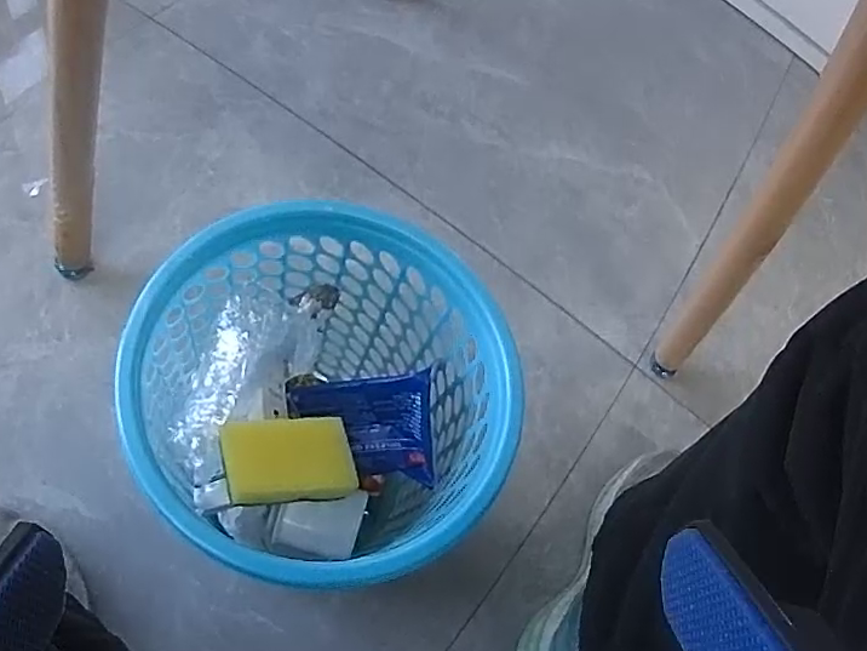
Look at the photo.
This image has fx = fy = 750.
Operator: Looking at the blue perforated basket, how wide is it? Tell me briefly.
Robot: Close to 261mm.
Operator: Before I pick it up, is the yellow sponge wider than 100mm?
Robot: no
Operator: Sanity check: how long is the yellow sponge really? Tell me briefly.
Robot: Roughly 88mm.
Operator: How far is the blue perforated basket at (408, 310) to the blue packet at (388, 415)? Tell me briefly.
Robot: roughly 84mm
